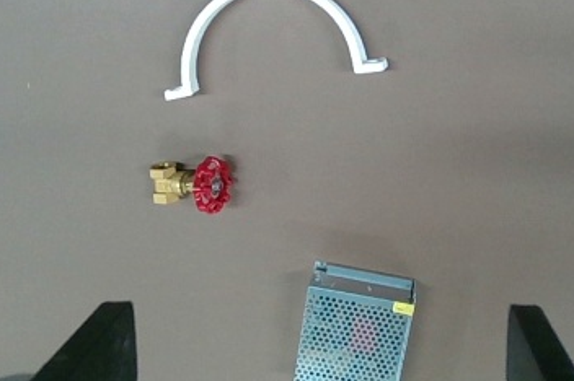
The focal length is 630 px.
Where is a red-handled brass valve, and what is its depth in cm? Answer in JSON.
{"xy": [176, 183], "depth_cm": 58.1}
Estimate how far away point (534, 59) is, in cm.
55.5
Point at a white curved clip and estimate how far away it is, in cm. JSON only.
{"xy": [361, 65], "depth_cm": 54.5}
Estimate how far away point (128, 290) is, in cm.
63.4
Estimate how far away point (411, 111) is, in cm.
57.4
